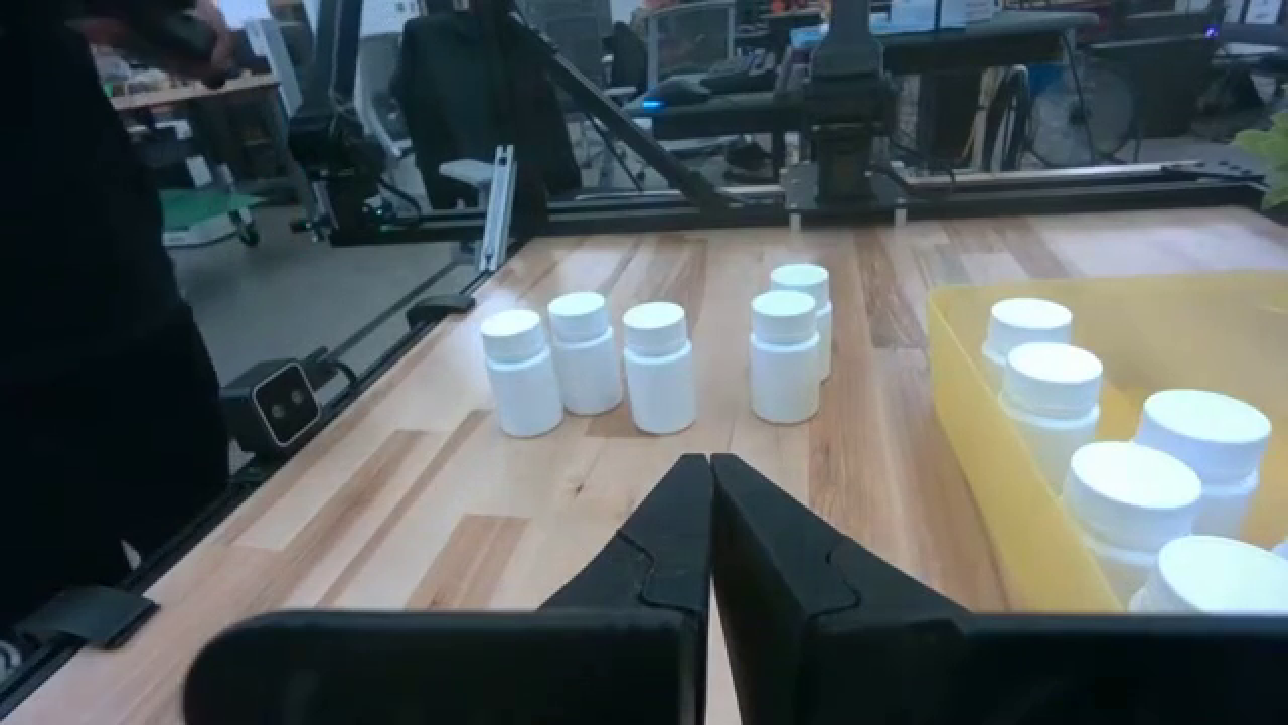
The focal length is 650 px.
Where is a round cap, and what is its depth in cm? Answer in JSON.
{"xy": [655, 323], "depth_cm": 36.3}
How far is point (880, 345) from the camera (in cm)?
46.0
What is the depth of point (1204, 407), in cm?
23.8
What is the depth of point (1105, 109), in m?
3.017
